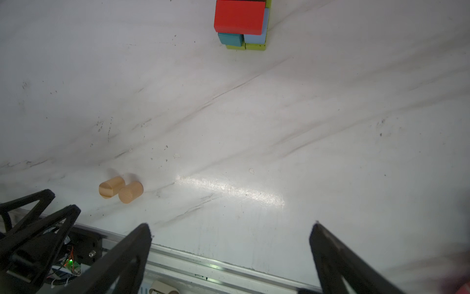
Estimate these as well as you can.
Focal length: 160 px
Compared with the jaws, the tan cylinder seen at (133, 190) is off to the left.
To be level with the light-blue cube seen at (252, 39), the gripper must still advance 8 inches.
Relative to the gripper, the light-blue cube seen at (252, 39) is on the right.
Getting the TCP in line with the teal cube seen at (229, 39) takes 0 inches right and 4 inches up.
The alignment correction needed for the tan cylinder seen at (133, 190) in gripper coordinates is 7 inches left and 5 inches down.
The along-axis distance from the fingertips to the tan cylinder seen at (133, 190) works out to 7 inches.
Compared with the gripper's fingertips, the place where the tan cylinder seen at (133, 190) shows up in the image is higher.
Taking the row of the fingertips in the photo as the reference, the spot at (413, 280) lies below it.
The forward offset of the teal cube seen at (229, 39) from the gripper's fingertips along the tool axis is 8 inches.
